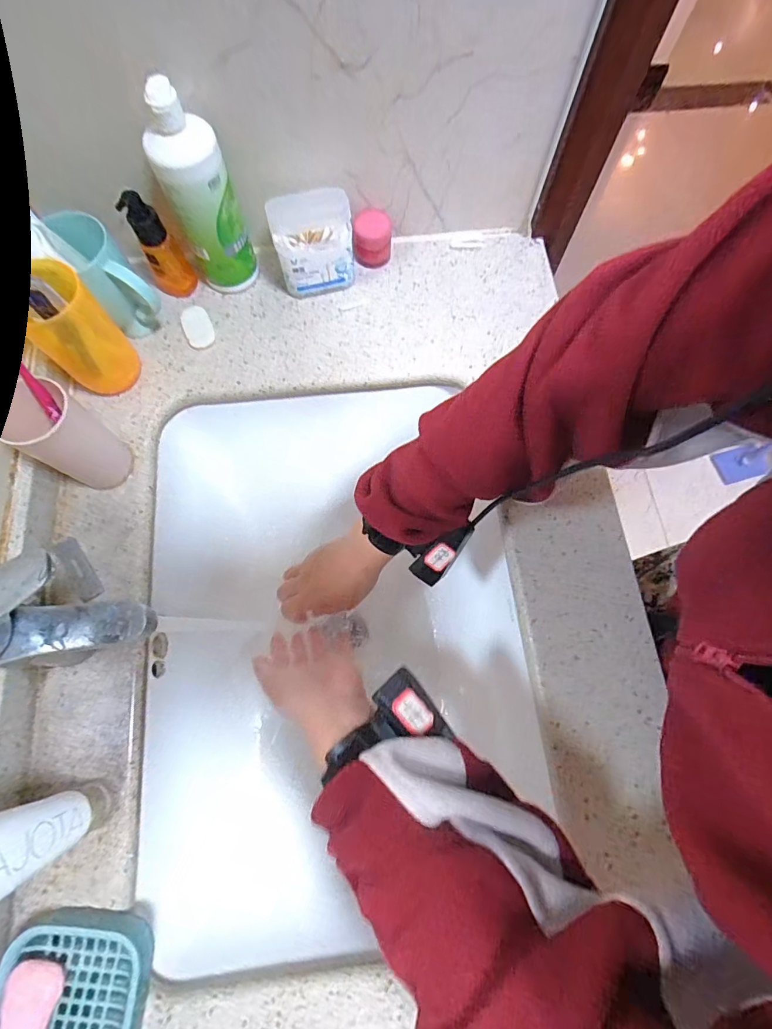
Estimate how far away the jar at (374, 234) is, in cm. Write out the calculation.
Edges: (372, 207), (372, 268)
Actual span ≈ 7.6 cm
Span in the image = 268 - 207 = 61 px
Focal length ≈ 440 px
Depth = focal length * actual span / span in the image = 440 * 7.6 / 61 = 54.8 cm
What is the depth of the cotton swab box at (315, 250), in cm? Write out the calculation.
Edges: (304, 191), (324, 294)
Actual span ≈ 12.1 cm
Span in the image = sqrt((324 - 304)^2 + (294 - 191)^2) = 105 px
Depth = focal length * actual span / span in the image = 440 * 12.1 / 105 = 50.7 cm
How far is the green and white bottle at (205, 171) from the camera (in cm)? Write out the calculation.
Edges: (151, 74), (238, 292)
Actual span ≈ 24.5 cm
Span in the image = sqrt((238 - 151)^2 + (292 - 74)^2) = 235 px
Depth = focal length * actual span / span in the image = 440 * 24.5 / 235 = 45.9 cm
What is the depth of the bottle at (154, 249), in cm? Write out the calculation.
Edges: (122, 191), (188, 297)
Actual span ≈ 14.0 cm
Span in the image = sqrt((188 - 122)^2 + (297 - 191)^2) = 125 px
Depth = focal length * actual span / span in the image = 440 * 14.0 / 125 = 49.3 cm
